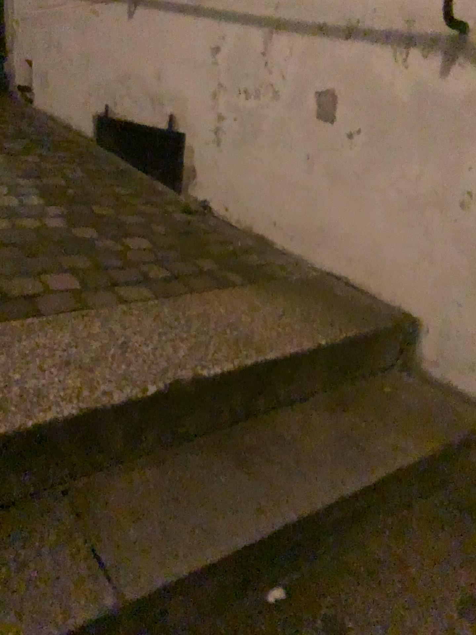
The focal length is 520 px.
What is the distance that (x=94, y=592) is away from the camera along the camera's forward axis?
793 millimetres

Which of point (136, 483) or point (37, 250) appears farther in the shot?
point (37, 250)

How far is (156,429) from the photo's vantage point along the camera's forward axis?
1.08 meters

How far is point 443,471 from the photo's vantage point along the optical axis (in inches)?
51.7

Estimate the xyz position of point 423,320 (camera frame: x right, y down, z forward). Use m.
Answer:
(0.54, 0.03, 1.49)

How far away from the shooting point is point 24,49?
3311mm

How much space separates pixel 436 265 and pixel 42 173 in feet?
5.31

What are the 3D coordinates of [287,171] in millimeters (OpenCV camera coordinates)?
(175, -483, 1794)

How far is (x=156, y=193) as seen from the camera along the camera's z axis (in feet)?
7.30

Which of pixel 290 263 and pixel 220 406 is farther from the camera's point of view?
pixel 290 263

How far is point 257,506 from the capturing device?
39.3 inches

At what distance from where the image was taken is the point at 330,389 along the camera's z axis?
1405 millimetres

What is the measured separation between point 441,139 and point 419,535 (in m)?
0.98

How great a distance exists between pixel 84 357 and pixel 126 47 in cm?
190

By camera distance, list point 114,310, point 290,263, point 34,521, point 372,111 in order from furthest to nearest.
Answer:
point 290,263 → point 372,111 → point 114,310 → point 34,521

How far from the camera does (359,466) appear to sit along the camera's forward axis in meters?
1.15

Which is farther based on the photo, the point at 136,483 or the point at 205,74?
the point at 205,74

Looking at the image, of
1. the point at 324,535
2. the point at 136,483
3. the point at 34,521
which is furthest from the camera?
the point at 324,535

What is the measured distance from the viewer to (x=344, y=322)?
1.43 metres

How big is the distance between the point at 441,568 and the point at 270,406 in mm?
507

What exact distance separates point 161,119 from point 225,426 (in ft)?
5.31

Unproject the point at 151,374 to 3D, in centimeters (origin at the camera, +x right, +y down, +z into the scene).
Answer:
(-18, 13, 106)

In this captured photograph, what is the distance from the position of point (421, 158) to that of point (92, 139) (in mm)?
2018
